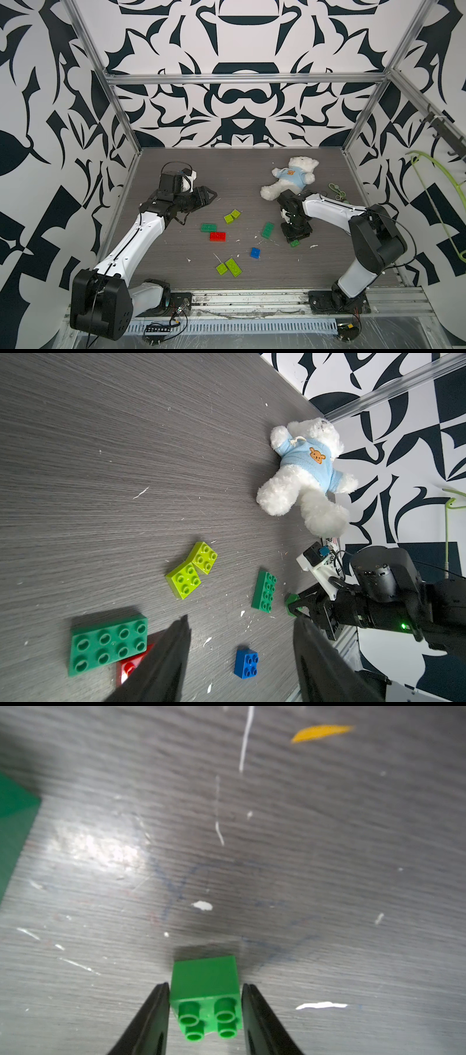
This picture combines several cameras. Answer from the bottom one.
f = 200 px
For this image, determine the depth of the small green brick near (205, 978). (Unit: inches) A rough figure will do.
Approximately 4 inches

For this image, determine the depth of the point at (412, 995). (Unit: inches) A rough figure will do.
Approximately 5 inches

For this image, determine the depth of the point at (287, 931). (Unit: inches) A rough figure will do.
Approximately 4 inches

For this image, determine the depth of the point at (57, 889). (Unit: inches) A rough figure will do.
Approximately 3 inches

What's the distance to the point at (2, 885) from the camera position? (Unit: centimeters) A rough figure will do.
Approximately 6 centimeters

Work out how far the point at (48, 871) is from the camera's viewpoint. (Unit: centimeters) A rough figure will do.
Approximately 6 centimeters

